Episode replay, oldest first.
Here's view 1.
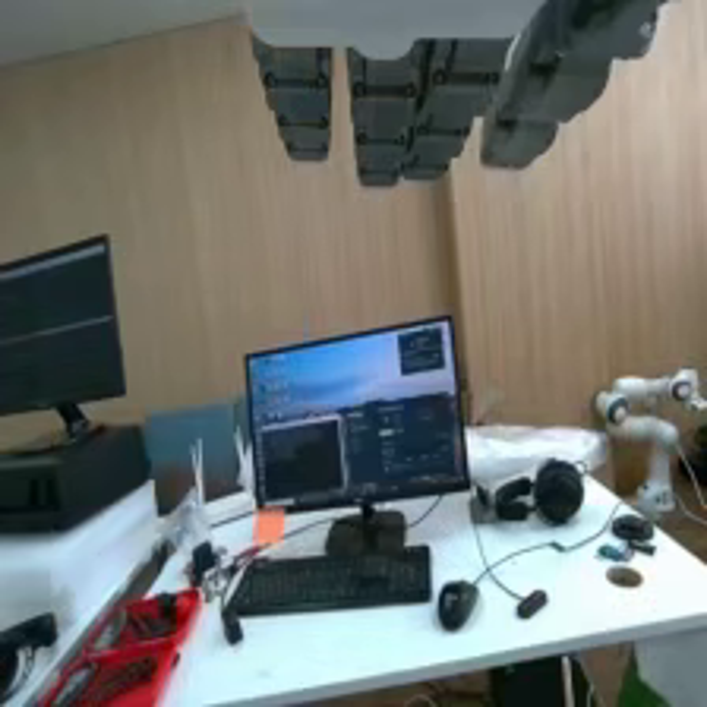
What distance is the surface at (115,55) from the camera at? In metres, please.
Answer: 2.74m
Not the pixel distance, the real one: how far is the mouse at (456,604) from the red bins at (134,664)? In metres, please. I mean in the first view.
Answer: 0.62m
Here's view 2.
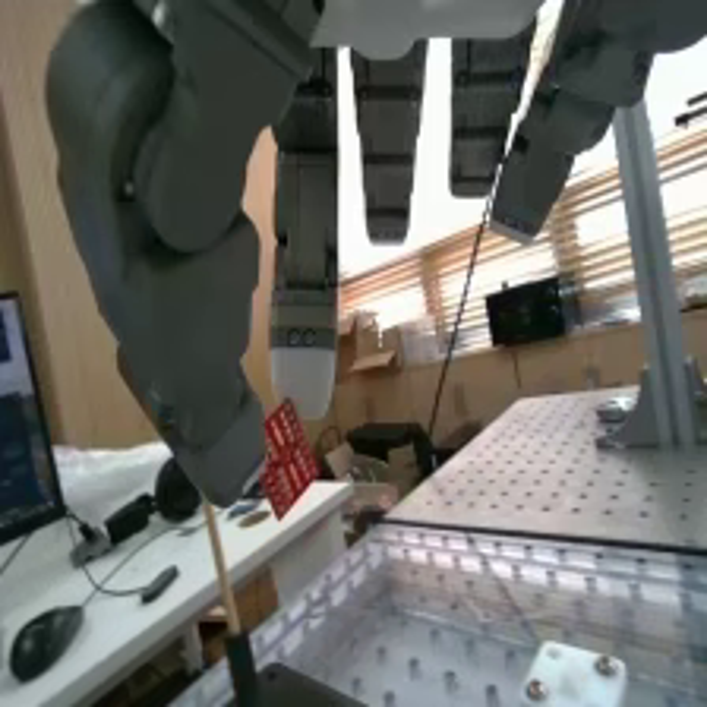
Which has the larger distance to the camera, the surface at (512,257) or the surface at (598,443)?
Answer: the surface at (512,257)
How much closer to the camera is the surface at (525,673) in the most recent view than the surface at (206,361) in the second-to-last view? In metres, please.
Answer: 2.59m
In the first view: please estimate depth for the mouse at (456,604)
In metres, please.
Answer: 0.80m
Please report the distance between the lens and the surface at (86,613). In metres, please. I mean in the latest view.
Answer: 0.62m
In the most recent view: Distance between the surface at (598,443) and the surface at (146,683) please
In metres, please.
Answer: 0.98m
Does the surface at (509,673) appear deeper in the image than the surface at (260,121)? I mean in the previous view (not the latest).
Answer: no
